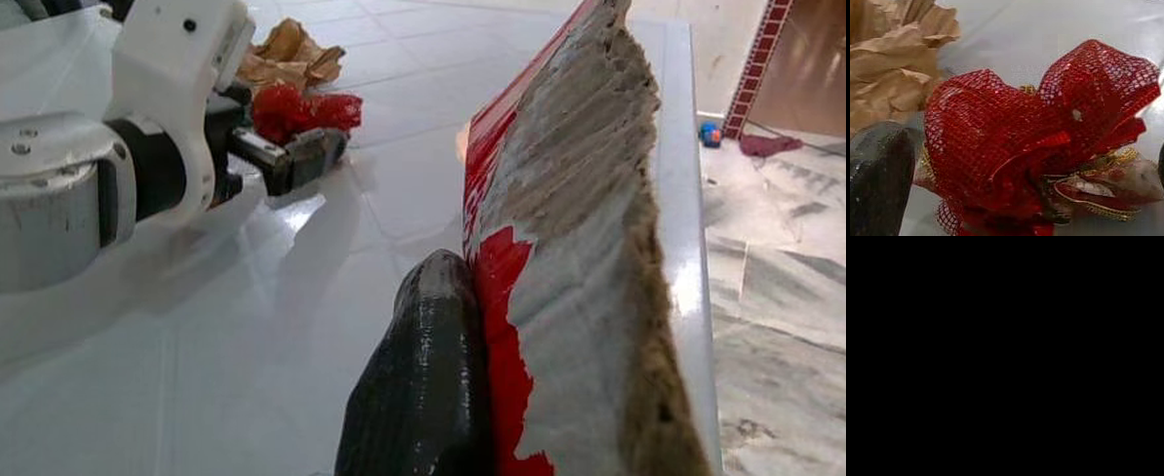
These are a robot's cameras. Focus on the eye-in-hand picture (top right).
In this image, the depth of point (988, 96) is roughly 113mm.
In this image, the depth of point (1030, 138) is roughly 106mm.
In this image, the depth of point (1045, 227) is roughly 114mm.
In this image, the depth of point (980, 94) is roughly 113mm.
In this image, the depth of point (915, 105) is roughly 161mm.
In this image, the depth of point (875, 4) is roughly 237mm.
